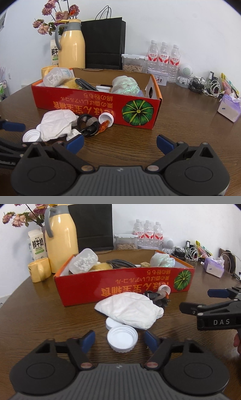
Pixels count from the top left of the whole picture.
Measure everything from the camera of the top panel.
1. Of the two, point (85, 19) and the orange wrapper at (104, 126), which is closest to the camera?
the orange wrapper at (104, 126)
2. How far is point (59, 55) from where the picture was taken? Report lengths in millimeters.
approximately 429 millimeters
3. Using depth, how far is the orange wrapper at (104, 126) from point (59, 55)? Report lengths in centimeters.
approximately 44.5 centimeters
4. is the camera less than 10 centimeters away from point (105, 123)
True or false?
false
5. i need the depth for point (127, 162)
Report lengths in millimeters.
approximately 156 millimeters
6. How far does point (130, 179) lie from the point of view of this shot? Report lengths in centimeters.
approximately 4.8 centimeters
